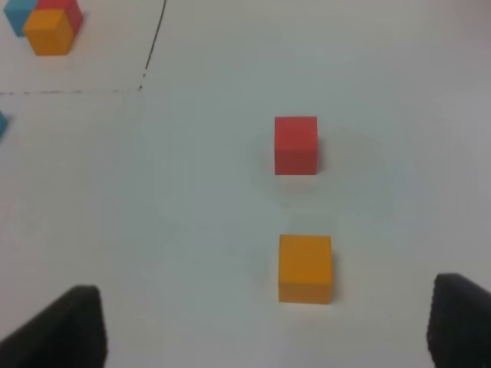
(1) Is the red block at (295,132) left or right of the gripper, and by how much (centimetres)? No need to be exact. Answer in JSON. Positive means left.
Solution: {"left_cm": -4}
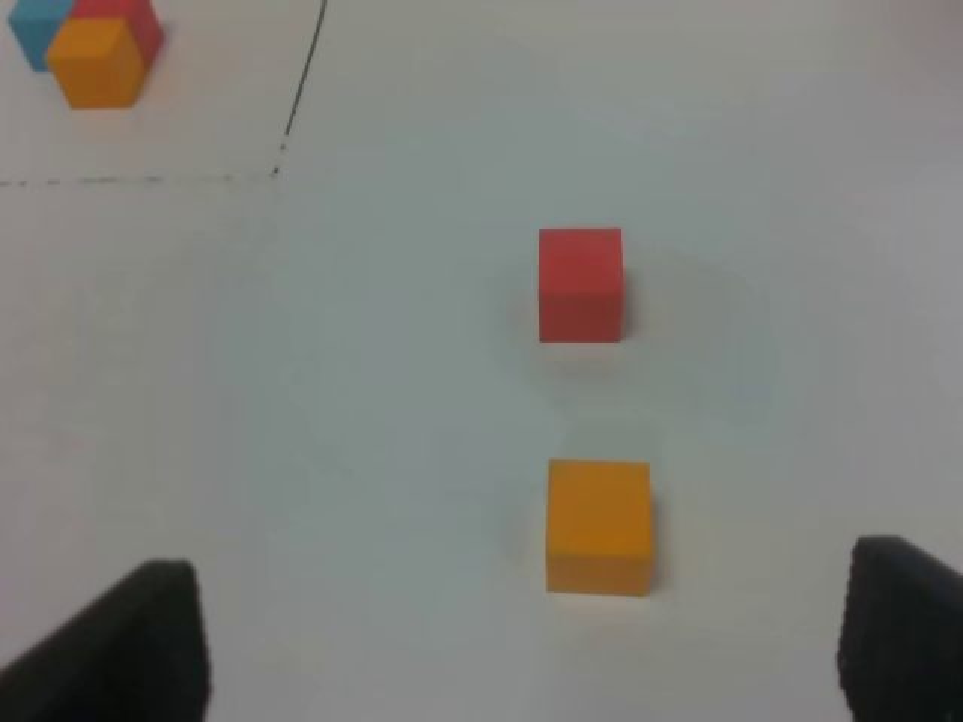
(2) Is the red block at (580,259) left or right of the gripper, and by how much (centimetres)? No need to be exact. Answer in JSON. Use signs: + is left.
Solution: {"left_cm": -4}
